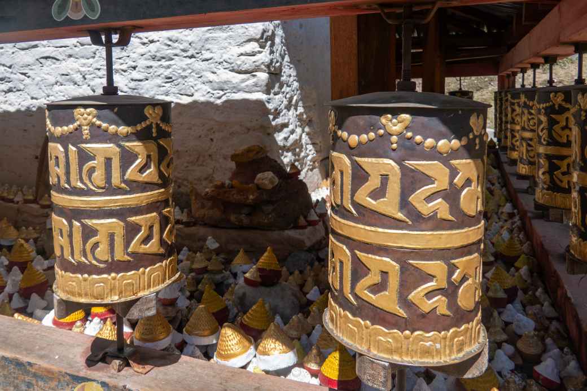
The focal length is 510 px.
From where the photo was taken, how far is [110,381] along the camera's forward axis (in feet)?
6.56

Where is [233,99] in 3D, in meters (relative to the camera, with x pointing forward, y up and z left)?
(4.29, 0.82, 0.51)

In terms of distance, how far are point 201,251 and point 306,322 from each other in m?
1.54

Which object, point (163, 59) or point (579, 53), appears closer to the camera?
point (579, 53)

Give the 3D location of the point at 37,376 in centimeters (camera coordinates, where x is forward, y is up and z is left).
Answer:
(212, -76, 107)

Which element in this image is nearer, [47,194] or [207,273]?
[207,273]

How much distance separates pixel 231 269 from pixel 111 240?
1982 mm

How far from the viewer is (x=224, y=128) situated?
4.41 meters

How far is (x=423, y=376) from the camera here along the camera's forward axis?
236 centimetres

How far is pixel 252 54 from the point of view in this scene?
4.18 meters

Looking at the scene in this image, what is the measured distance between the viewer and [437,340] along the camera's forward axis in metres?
1.40

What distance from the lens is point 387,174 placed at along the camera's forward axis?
1.35m

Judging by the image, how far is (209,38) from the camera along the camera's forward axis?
4301 mm

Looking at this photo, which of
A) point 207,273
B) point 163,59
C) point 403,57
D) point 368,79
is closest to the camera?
point 403,57

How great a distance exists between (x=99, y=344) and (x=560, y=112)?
2721mm

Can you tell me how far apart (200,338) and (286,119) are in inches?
96.7

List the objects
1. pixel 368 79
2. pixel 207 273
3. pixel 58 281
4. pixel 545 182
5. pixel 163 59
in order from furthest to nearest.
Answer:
pixel 163 59
pixel 207 273
pixel 545 182
pixel 368 79
pixel 58 281

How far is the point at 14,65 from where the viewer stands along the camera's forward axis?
16.1ft

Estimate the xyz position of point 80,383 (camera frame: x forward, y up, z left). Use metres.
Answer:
(2.05, -0.76, 0.86)

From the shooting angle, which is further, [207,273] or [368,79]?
[207,273]

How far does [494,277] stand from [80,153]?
2.55 metres

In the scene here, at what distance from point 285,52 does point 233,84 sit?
68 cm

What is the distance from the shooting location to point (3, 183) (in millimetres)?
5215
